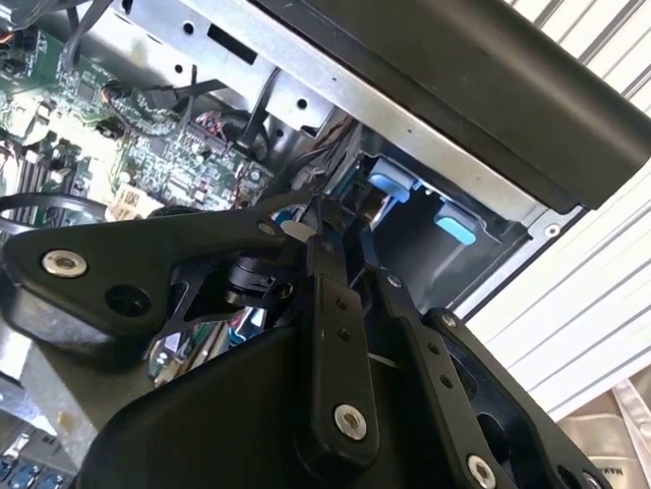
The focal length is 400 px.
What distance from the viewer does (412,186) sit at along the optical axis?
155 millimetres

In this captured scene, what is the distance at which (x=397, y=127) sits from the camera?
12.7 centimetres

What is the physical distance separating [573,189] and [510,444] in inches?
3.31

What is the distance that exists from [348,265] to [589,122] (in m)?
0.087

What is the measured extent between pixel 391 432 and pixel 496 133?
0.094 metres

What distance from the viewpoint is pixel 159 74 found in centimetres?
28.3

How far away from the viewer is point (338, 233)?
0.436 ft

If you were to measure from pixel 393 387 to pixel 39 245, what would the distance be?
0.072 metres

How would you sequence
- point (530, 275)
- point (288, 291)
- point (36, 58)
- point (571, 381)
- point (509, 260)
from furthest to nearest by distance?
point (571, 381)
point (530, 275)
point (36, 58)
point (509, 260)
point (288, 291)

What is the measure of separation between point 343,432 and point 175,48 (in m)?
0.190

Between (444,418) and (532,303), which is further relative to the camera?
(532,303)

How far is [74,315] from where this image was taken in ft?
0.202

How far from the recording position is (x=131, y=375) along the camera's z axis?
67 millimetres

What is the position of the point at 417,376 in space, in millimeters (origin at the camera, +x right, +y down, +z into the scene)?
(19, 27, 82)

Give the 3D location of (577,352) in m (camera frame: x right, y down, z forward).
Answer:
(0.237, 0.102, 0.373)

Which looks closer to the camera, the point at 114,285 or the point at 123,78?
the point at 114,285

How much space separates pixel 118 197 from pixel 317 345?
0.495 feet

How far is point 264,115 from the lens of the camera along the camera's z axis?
20.2 centimetres

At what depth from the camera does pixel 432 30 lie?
0.113m

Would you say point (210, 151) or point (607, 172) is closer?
point (607, 172)

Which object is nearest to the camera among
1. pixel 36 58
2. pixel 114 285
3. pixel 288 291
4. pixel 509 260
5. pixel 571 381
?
pixel 114 285

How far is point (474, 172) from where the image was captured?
0.431ft

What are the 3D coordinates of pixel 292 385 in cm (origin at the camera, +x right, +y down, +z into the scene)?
(-0.6, 2.6, 7.5)
